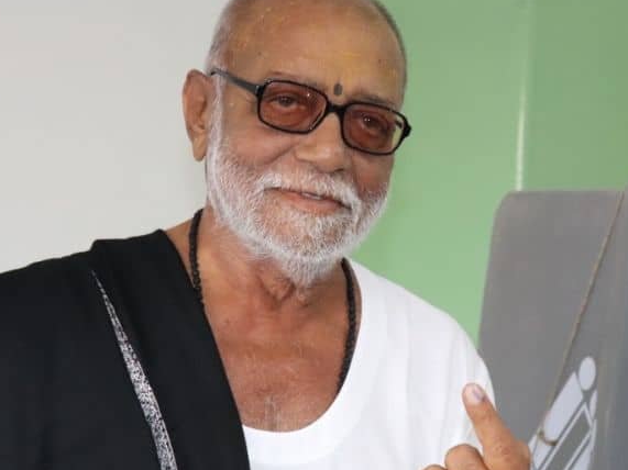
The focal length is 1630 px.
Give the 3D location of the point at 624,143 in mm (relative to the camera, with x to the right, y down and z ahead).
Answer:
(758, -224, 3979)

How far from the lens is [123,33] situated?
3.78m

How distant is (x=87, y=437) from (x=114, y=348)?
100 mm

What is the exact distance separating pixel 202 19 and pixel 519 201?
5.62ft

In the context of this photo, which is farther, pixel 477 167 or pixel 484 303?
pixel 477 167

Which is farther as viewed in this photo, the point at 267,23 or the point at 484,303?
the point at 484,303

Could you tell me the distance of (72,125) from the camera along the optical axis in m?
3.71

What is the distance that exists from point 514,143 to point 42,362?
2369mm

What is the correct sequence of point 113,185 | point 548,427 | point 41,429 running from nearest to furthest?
point 41,429, point 548,427, point 113,185

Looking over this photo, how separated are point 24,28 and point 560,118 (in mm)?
1256

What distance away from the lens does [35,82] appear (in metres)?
3.63

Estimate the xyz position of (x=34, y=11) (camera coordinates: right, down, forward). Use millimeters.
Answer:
(-619, -496, 3626)

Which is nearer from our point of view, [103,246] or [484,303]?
[103,246]

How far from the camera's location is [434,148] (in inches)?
155

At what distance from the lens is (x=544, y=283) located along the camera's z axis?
2245 mm

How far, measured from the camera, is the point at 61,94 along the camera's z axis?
3.68 m

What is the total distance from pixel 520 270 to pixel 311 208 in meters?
0.73

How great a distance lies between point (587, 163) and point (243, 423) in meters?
2.42

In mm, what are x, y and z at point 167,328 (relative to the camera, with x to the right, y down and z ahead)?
(-147, 94, 1631)

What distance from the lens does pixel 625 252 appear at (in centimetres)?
190

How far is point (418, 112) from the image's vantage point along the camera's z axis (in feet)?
13.0

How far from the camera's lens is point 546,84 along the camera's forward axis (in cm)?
381

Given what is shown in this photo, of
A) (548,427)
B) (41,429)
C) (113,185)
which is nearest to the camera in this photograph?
(41,429)
